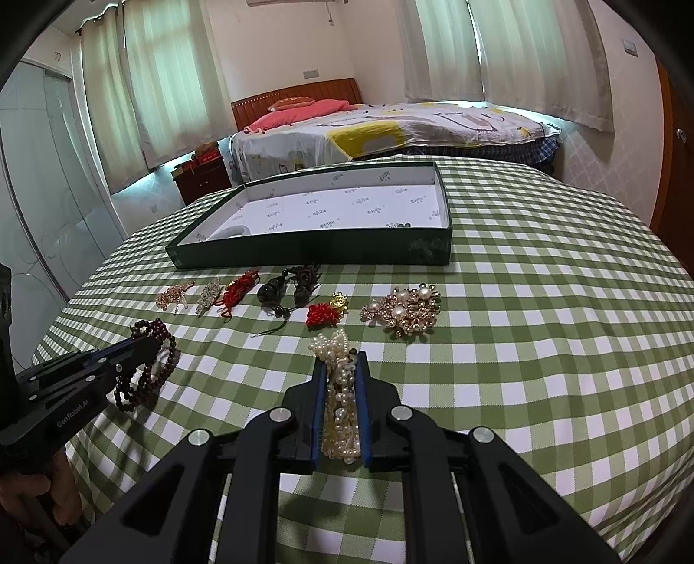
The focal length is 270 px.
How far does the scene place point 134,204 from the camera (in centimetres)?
184.6

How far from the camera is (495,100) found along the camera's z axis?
109.7 cm

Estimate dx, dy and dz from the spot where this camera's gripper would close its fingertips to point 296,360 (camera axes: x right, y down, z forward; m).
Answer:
(-0.028, 0.003, 0.035)

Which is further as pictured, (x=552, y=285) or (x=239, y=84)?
(x=239, y=84)

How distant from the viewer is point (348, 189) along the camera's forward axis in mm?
375

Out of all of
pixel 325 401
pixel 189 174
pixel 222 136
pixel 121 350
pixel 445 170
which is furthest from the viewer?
pixel 222 136

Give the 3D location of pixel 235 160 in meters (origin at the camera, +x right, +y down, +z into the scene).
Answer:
(-0.873, -1.158, 1.911)

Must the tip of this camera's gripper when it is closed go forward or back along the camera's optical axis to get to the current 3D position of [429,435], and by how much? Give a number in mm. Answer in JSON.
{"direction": "back", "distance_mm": 65}

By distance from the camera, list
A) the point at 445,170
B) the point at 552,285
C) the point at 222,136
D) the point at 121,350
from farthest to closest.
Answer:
the point at 222,136 > the point at 445,170 > the point at 552,285 > the point at 121,350

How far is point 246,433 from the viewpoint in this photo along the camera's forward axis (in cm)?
6.6

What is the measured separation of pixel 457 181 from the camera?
0.35 meters

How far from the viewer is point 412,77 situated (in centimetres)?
151.1

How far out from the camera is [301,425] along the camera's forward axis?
7.5cm

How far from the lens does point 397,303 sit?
0.17 meters

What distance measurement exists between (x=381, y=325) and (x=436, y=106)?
5.299 ft

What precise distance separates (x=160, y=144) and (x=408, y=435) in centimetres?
260.0

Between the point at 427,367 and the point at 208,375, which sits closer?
the point at 427,367

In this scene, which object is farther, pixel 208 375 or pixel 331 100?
pixel 331 100

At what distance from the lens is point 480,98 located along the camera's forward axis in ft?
3.92

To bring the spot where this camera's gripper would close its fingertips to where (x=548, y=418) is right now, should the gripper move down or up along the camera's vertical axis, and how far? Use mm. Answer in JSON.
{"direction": "down", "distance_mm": 27}

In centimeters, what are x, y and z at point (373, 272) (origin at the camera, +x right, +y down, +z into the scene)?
(2.8, -2.1, 21.6)

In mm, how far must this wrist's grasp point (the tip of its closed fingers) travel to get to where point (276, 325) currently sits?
80

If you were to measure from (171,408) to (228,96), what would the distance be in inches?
102.58

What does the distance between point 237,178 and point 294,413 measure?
258.1cm

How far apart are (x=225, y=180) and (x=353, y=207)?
2.07m

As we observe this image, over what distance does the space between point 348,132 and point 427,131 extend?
25.7 cm

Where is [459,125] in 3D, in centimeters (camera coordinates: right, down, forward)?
(42.8, -61.4, 72.7)
